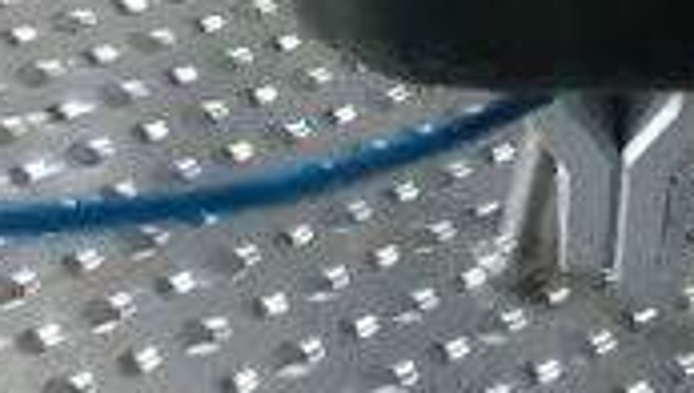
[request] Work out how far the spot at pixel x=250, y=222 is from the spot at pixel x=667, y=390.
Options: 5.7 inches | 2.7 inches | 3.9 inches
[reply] 3.9 inches
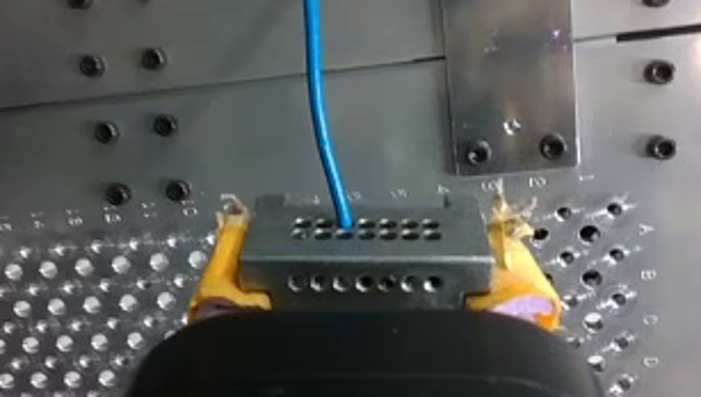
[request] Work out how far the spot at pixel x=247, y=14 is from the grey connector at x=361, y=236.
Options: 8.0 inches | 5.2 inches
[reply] 8.0 inches
